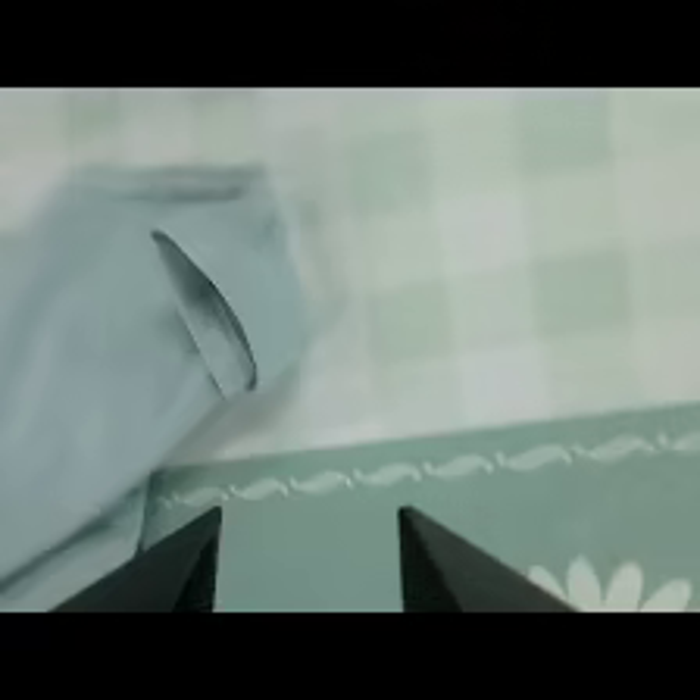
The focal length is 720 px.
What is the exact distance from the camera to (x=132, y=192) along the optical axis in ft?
1.304

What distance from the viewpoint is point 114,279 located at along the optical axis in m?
0.399

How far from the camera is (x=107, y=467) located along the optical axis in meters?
0.405

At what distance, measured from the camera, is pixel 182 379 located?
39.1 centimetres

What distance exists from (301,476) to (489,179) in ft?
0.577

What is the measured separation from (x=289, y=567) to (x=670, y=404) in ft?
0.673

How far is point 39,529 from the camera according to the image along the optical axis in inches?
16.03

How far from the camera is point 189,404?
393 millimetres

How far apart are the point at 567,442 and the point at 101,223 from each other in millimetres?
272

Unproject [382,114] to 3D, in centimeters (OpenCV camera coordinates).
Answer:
(3.9, -13.5, 35.3)

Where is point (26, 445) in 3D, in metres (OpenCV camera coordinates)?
(-0.157, 0.032, 0.406)

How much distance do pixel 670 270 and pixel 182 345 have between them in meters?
0.241

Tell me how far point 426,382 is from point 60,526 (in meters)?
0.221

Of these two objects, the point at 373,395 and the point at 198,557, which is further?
the point at 373,395

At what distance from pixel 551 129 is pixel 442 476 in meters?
0.171

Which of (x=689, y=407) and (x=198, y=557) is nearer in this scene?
(x=198, y=557)

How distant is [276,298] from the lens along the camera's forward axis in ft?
1.222

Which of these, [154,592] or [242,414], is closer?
[154,592]

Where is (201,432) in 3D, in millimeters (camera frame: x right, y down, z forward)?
(-57, 24, 398)

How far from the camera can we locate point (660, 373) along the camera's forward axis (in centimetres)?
32.4

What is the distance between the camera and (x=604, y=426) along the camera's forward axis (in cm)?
33.2
